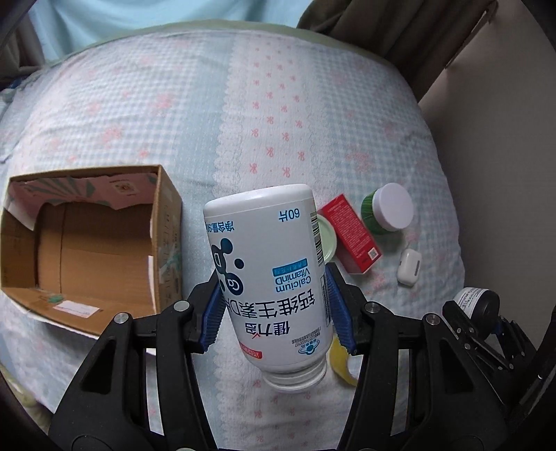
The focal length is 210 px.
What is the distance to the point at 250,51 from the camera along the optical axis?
36.5 centimetres

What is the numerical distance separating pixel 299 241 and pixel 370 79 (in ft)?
1.713

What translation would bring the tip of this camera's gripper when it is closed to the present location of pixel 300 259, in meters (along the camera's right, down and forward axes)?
(0.008, -0.017, -0.053)

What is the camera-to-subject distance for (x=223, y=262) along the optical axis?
78 mm

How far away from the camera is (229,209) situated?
73mm

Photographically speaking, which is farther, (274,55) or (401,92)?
(401,92)

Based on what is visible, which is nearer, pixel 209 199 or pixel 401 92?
pixel 209 199

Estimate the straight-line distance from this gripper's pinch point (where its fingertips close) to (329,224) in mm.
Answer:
144

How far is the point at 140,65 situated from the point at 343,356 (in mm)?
638

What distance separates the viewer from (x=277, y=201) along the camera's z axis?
75 mm

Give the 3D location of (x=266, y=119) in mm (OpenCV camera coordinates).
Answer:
(-20, -150, 323)

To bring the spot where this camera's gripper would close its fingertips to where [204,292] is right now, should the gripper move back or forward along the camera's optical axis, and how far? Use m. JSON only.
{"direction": "back", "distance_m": 0.044}

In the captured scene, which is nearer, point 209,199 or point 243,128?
point 209,199

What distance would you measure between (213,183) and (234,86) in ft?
0.631

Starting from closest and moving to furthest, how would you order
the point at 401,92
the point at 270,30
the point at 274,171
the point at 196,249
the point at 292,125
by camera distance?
1. the point at 196,249
2. the point at 274,171
3. the point at 292,125
4. the point at 270,30
5. the point at 401,92

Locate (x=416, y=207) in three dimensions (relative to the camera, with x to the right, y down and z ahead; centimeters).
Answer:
(25.4, -0.9, 33.7)

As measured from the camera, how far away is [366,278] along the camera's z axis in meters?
0.290

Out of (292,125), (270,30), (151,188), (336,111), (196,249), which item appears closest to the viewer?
(151,188)

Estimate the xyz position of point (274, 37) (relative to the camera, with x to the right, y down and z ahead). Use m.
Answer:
(-0.009, -0.422, 0.389)

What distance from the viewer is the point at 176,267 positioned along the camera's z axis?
216mm

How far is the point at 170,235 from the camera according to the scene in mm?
199

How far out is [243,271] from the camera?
0.074 metres

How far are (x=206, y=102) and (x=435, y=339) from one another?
0.390 m

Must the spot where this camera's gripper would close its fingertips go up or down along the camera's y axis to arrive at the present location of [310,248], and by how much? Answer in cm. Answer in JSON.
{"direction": "up", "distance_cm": 2.0}

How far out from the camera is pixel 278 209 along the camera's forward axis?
75 millimetres

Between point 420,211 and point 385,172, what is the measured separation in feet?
0.336

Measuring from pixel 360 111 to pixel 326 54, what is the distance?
0.187 m
